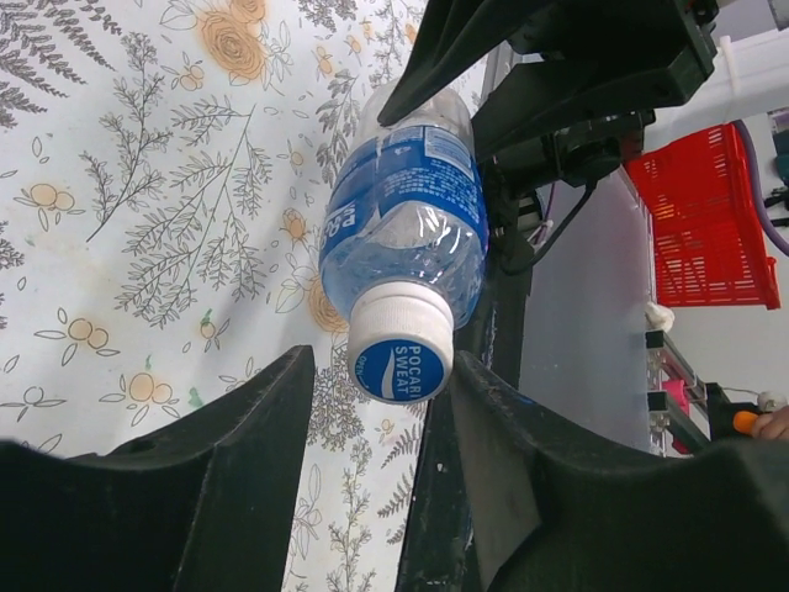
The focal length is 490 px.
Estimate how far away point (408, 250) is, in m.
0.154
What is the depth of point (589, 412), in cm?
58.2
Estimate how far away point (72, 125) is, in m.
0.223
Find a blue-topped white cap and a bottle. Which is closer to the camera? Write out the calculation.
Blue-topped white cap: pixel (401, 350), depth ≈ 13.2 cm
Bottle: pixel (403, 237), depth ≈ 15.6 cm
Depths: 13.2 < 15.6
Closer: blue-topped white cap
